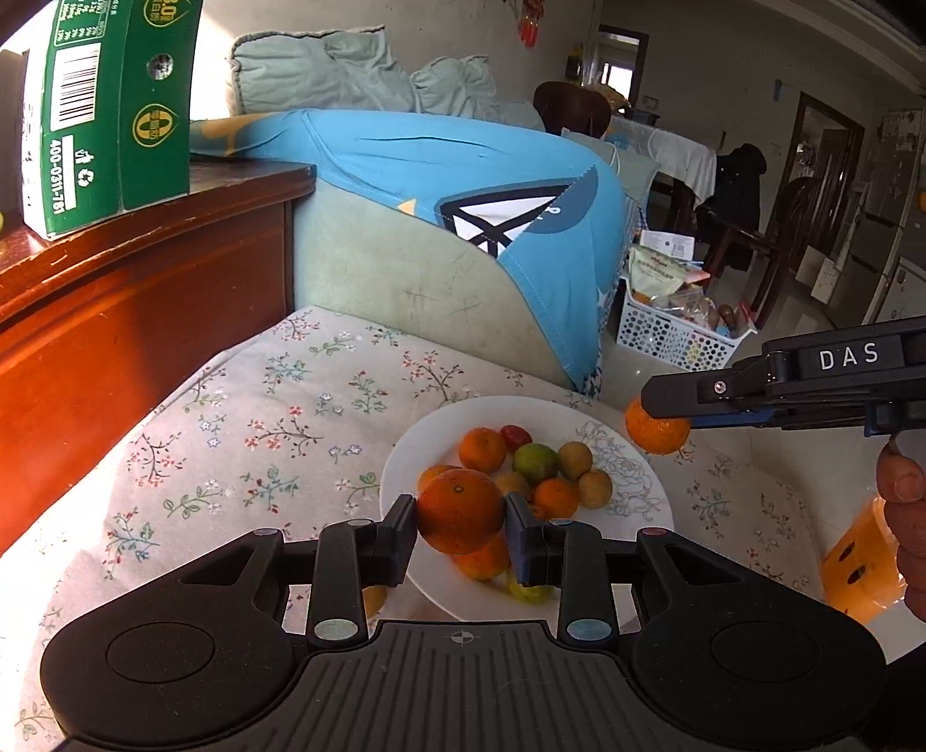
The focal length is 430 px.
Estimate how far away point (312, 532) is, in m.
0.250
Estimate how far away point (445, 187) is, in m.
0.338
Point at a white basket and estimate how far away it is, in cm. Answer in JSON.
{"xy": [654, 332], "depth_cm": 116.7}
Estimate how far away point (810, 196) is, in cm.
131.4
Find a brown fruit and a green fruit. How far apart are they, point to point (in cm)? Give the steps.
Brown fruit: at (596, 486), depth ≈ 27.7 cm
Green fruit: at (535, 460), depth ≈ 28.7 cm
Gap in the image plane ≈ 4.4 cm
Depth gap = 28.7 - 27.7 = 1.0 cm
Total distance = sqrt(gap in the image plane^2 + depth gap^2) = sqrt(4.4^2 + 1.0^2) = 4.5 cm
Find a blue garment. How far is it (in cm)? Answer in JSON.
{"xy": [445, 170], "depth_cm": 33.1}
